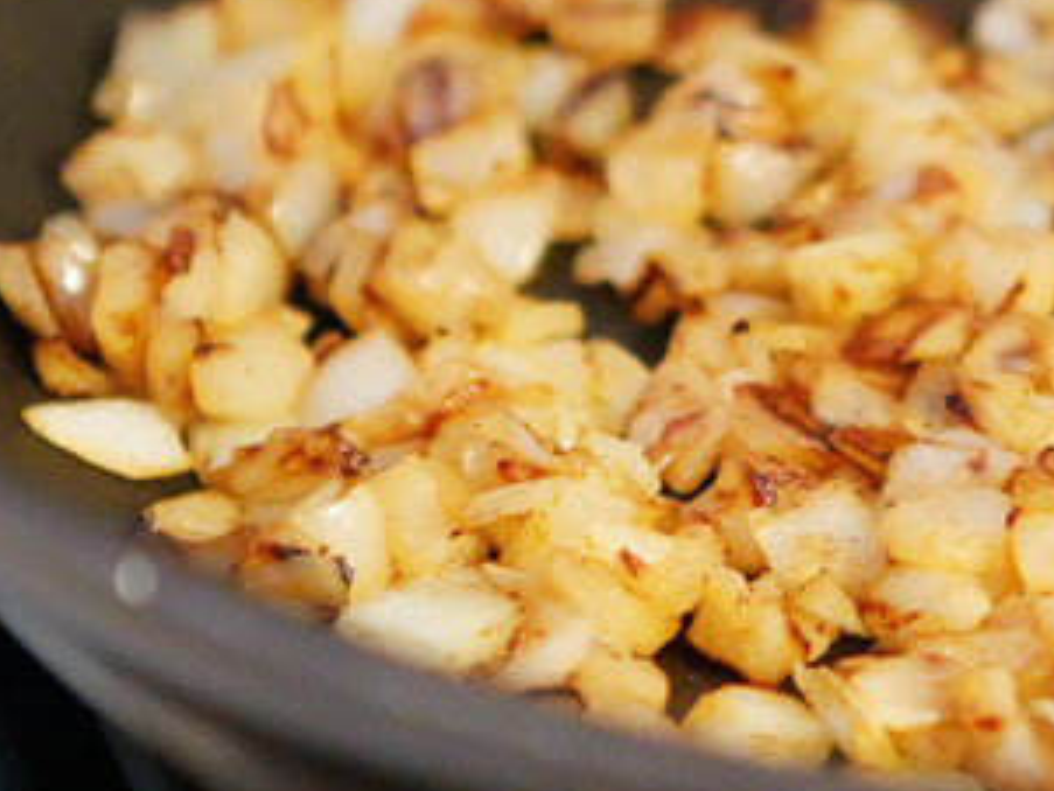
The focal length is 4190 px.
The white onion piece near (435, 621) is at a depth of 0.305 m.
The camera depth at the surface at (824, 180) is 0.353 m.
distance from the surface at (614, 561) to the white onion piece near (435, 621) is roughly 0.014 m
The surface at (723, 645) appears at a camera distance of 0.312 m.
Going straight from the surface at (723, 645) to the surface at (824, 180) covers 0.055 m.
The camera is separated from the surface at (912, 540) by 0.312 m.
In this image, the depth of the surface at (614, 561) is roughly 0.311 m.
